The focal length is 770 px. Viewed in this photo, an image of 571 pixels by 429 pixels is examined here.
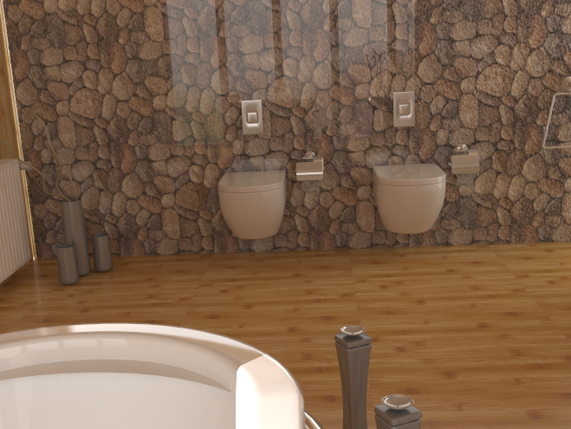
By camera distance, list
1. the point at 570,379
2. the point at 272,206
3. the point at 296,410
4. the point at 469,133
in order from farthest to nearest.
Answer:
the point at 469,133 → the point at 272,206 → the point at 570,379 → the point at 296,410

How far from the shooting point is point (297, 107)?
179 inches

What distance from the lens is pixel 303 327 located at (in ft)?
11.4

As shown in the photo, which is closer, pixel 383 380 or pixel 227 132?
pixel 383 380

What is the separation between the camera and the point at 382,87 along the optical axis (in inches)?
178

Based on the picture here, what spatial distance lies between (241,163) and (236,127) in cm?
21

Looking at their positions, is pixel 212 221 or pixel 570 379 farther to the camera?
pixel 212 221

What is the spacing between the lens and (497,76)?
14.7 ft

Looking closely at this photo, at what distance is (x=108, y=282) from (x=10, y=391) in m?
2.78

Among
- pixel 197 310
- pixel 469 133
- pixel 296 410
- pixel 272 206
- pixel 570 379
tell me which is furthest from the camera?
pixel 469 133

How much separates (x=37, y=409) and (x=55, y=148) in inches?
131

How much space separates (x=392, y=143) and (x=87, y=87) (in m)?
1.84

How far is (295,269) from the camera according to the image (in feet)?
14.4

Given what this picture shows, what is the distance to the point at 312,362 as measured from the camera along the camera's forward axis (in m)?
3.09

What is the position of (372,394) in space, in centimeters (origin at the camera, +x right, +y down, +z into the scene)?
(31, 65, 279)

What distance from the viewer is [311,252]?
4.71 meters

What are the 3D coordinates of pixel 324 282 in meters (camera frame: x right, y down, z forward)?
(0.21, 0.37, 4.11)

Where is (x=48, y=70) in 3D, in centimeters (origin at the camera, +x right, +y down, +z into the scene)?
(-142, -86, 455)

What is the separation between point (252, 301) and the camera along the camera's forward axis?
3.86m

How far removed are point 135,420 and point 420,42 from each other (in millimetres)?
3370

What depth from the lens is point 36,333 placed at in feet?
5.22

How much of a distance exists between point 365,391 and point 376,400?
0.62 meters

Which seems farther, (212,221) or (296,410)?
(212,221)
